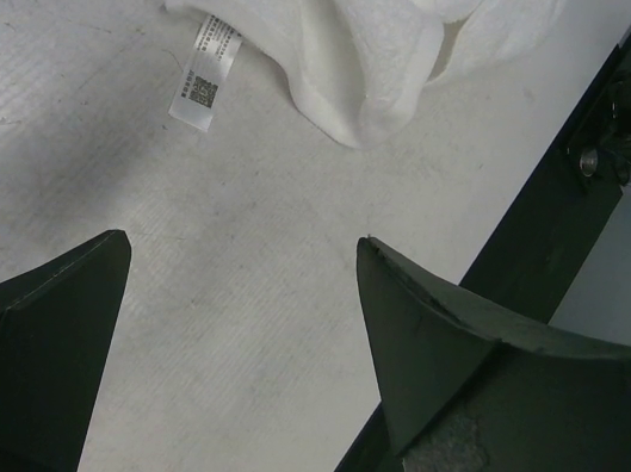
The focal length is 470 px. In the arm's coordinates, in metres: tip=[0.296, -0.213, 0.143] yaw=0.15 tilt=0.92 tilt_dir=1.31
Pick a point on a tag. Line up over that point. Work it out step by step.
Tag: pixel (205, 73)
Where the gripper would land: (143, 207)
Gap right in the picture ≈ 0.037 m
Gap up in the picture ≈ 0.078 m
Picture right, in the arm's axes = (cos(yaw), sin(yaw)) = (cos(0.15), sin(0.15)) = (0.989, 0.149)
Picture up, in the arm's axes = (-sin(yaw), cos(yaw)) = (-0.149, 0.989)
Move = gap right · picture right + gap up · picture up = 0.037 · (0.989, 0.149) + 0.078 · (-0.149, 0.989) = (0.025, 0.083) m
Goal = tip + move = (0.296, -0.213) + (0.025, 0.083) = (0.321, -0.130) m
Length of the move = √(0.025² + 0.083²) = 0.087 m
Lined up already (within 0.02 m)? 0.087 ≥ 0.02, so no
